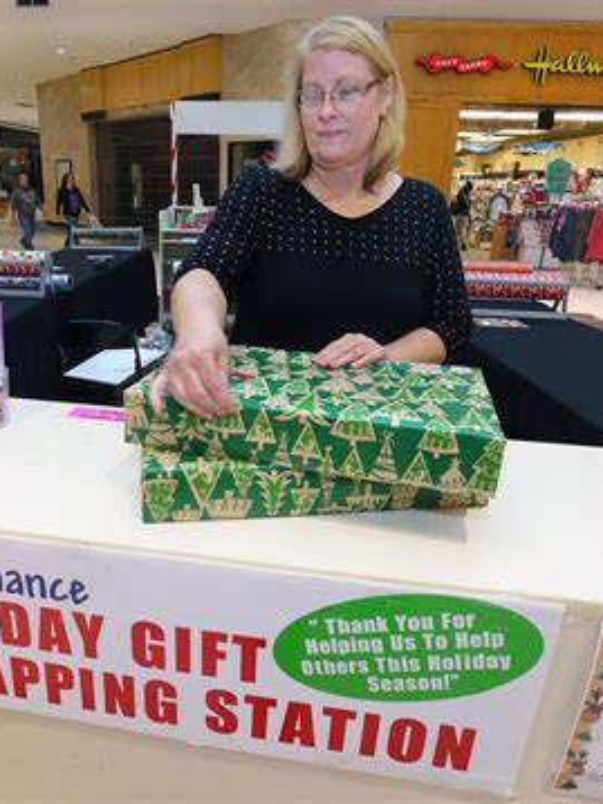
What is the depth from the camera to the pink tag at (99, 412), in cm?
107.2
